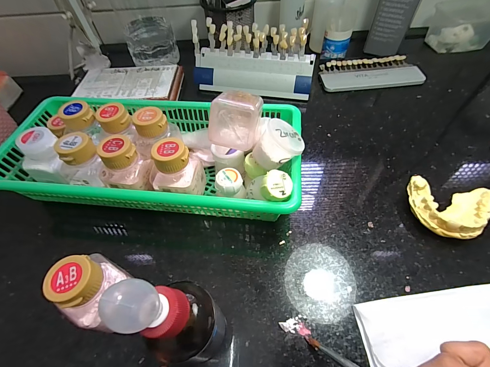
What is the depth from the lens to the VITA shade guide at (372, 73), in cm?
38.2
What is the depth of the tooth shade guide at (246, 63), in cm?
36.0
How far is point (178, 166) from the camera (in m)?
0.220
